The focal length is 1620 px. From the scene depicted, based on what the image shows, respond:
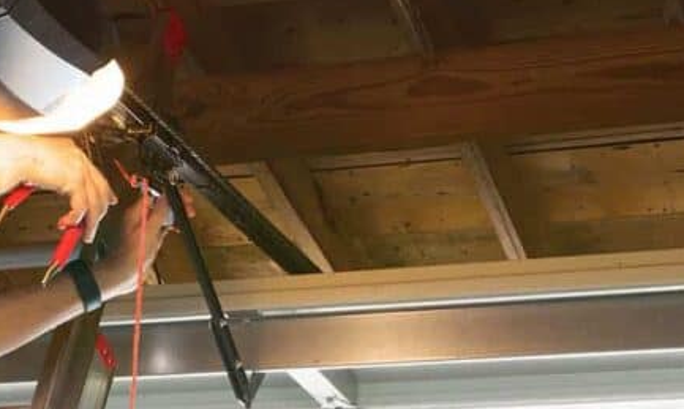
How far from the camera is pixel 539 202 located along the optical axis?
3.89 meters

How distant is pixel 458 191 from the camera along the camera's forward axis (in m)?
3.89

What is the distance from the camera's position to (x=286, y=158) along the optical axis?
328 cm

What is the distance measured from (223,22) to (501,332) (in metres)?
0.95

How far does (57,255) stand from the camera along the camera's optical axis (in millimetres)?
2070

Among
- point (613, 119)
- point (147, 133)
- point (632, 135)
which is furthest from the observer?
point (632, 135)

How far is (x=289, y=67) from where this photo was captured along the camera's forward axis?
319cm

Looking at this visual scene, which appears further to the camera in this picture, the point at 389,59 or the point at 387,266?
the point at 387,266

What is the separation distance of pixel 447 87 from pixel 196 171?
666 mm

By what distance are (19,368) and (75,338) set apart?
0.52 metres

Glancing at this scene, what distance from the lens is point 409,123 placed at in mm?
2869

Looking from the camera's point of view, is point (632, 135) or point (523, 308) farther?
point (632, 135)

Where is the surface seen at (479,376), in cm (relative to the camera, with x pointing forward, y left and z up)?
(306, -25, -32)

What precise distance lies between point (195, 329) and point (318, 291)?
0.81ft

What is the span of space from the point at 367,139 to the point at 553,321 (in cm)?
46

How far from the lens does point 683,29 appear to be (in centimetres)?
274

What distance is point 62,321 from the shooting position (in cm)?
228

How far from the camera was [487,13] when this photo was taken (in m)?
3.28

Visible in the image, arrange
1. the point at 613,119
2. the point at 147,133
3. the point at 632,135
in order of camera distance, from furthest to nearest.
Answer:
1. the point at 632,135
2. the point at 613,119
3. the point at 147,133

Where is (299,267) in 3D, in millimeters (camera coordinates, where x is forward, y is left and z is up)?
(2871, 76, -112)

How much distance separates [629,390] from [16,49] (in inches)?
64.9

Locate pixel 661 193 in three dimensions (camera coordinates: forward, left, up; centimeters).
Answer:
(383, -73, 2)
